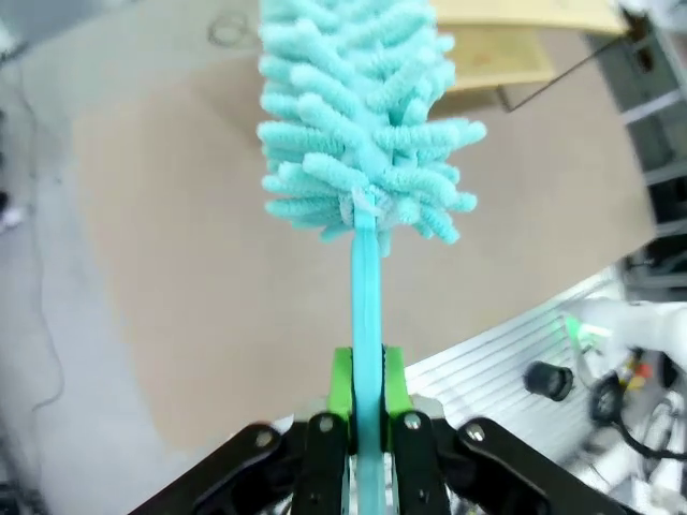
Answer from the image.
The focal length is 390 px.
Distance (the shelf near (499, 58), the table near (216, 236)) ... 527 mm
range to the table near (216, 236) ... 589 mm
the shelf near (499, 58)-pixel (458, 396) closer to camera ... the shelf near (499, 58)
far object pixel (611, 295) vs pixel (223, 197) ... pixel (611, 295)
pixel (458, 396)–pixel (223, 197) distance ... 634 mm
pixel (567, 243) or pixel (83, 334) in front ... pixel (567, 243)
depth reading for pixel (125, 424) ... 996 mm
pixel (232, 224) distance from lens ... 594 mm
